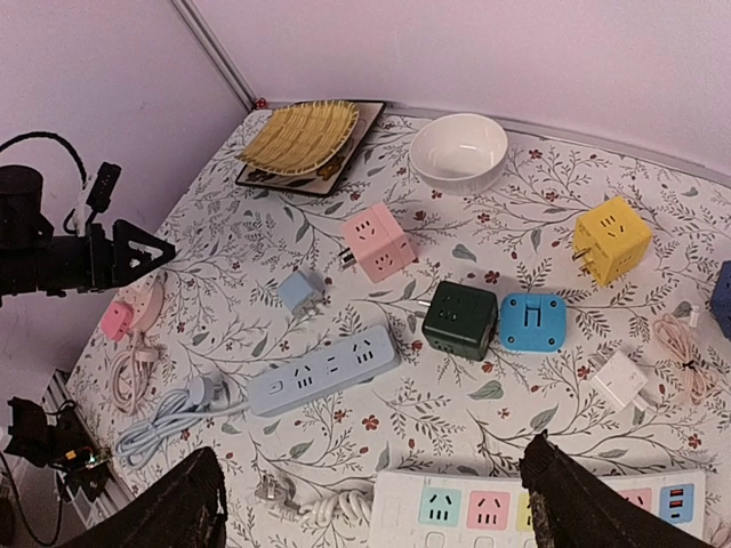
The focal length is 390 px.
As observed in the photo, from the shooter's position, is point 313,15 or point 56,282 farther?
point 313,15

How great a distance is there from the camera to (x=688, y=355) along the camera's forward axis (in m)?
0.274

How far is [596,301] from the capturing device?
1.161ft

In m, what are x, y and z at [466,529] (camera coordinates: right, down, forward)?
(0.082, 0.215, 0.269)

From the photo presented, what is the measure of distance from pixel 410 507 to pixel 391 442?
76 mm

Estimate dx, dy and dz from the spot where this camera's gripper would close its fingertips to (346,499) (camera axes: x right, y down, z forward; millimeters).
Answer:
(-21, 158, 225)

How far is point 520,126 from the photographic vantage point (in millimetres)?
505

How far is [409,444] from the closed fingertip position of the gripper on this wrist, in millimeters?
286

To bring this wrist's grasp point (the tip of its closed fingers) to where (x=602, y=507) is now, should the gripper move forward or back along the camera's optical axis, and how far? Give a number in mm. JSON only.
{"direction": "back", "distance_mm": 36}

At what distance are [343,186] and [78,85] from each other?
528mm

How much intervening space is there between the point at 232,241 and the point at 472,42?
0.456 m

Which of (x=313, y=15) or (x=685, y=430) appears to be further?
(x=313, y=15)

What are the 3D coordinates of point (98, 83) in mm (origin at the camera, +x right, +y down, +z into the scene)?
(-493, -344, 541)

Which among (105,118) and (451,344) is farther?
(105,118)

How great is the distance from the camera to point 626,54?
0.333 meters

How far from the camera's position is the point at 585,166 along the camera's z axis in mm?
436

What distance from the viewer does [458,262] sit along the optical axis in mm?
433

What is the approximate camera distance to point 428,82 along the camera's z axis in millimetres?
550

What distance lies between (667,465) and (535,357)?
6.88 inches

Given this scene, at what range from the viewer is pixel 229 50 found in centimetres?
69.9

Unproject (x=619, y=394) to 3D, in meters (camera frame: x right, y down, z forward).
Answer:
(0.221, 0.108, 0.281)

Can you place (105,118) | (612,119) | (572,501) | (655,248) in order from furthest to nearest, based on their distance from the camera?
(105,118) > (612,119) > (655,248) > (572,501)

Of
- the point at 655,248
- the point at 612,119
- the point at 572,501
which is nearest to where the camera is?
the point at 572,501

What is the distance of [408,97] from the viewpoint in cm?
60.2

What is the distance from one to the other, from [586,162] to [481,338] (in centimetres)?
29.3

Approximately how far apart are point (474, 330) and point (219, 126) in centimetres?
73.9

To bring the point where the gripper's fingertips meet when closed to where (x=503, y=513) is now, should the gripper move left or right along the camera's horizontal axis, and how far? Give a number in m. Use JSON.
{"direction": "right", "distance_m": 0.111}
